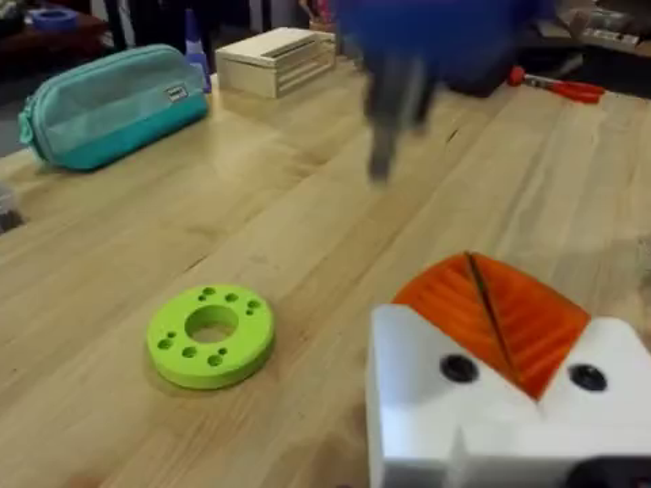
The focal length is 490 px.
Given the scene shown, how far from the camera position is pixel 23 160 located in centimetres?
58.7

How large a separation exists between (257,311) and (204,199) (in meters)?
0.20

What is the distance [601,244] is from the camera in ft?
1.59

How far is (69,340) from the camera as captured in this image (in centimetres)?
37.3

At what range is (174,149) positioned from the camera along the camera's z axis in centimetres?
62.1

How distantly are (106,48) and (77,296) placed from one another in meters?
1.65

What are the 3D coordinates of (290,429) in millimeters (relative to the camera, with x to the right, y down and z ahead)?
(-22, 119, 317)

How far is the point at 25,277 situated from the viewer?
1.403ft

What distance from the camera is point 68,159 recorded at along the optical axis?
552 millimetres

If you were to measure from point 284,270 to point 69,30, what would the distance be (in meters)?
1.31

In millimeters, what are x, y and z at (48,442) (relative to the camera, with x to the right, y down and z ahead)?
(-169, 121, 308)

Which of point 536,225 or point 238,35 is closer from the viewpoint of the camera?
point 536,225

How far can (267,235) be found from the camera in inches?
19.00

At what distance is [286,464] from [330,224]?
0.26 metres

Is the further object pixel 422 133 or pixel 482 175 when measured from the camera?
pixel 422 133

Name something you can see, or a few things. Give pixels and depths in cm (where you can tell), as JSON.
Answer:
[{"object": "wooden box", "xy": [274, 61], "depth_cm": 73.7}, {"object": "teal pouch", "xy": [107, 98], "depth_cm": 58.3}, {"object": "lime-green ring", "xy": [212, 332]}]

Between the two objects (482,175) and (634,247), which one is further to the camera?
(482,175)

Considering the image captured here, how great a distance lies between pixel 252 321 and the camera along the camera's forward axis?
0.36 m
